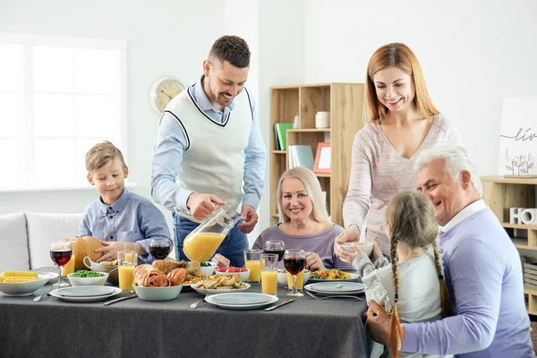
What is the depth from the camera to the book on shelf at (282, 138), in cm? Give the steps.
Edges: (283, 122), (283, 150)
Real size across the view ≈ 25.0 cm
Size in pixels = 150 - 122 = 28 px
Focal length ≈ 700 px
Depth = focal length · real size / size in pixels = 700 · 25.0 / 28 = 625.0 cm
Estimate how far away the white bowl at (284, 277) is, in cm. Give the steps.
Edges: (277, 277), (309, 277)
Real size across the view ≈ 11.0 cm
Size in pixels = 309 - 277 = 32 px
Depth = focal length · real size / size in pixels = 700 · 11.0 / 32 = 240.6 cm
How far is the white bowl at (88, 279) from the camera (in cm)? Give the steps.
Edges: (67, 277), (108, 276)
Real size across the view ≈ 14.0 cm
Size in pixels = √((108 - 67)² + (277 - 276)²) = 41 px
Depth = focal length · real size / size in pixels = 700 · 14.0 / 41 = 239.0 cm
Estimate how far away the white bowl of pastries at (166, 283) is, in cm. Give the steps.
Edges: (134, 276), (200, 276)
Real size across the view ≈ 20.6 cm
Size in pixels = 200 - 134 = 66 px
Depth = focal length · real size / size in pixels = 700 · 20.6 / 66 = 218.5 cm
